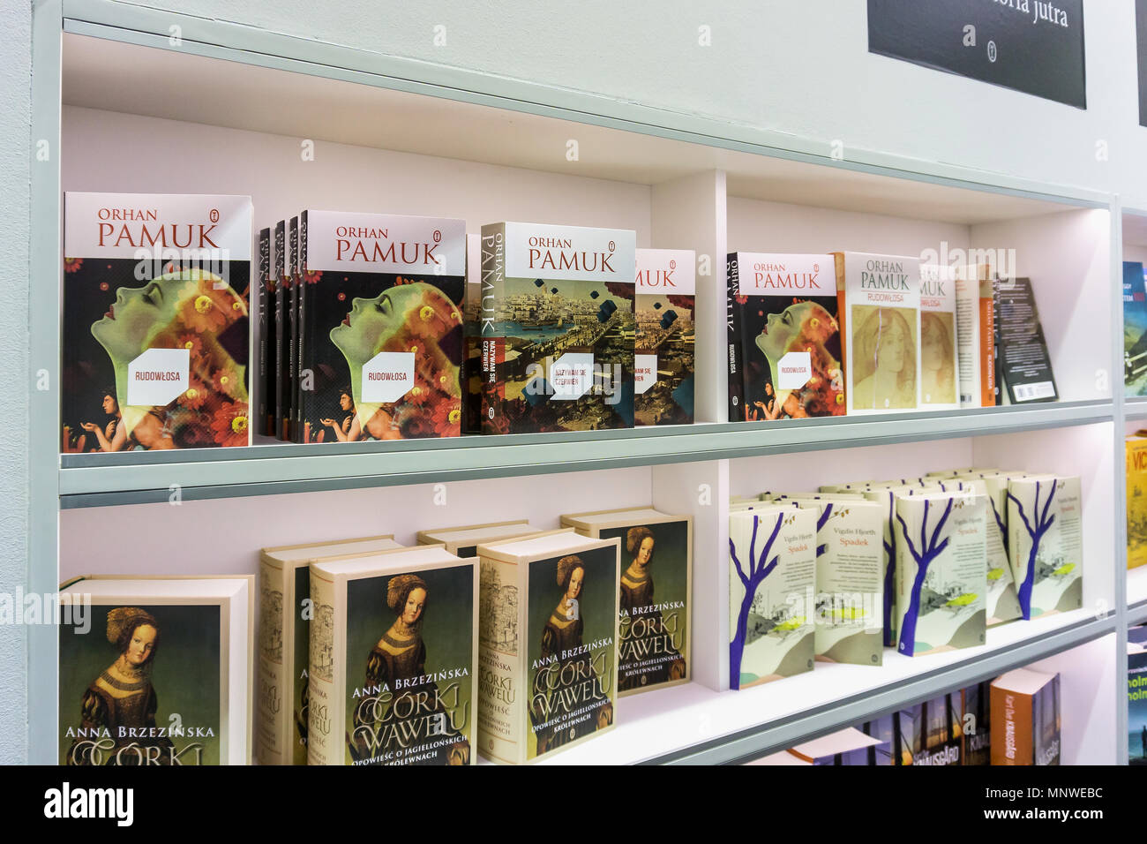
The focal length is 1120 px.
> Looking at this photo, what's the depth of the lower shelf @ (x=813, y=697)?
51.2 inches.
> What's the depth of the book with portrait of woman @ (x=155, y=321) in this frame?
37.2 inches.
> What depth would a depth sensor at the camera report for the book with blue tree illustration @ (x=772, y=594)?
53.0 inches.
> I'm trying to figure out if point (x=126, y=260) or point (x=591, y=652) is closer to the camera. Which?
Point (x=126, y=260).
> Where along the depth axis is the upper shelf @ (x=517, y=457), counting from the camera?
42.3 inches.
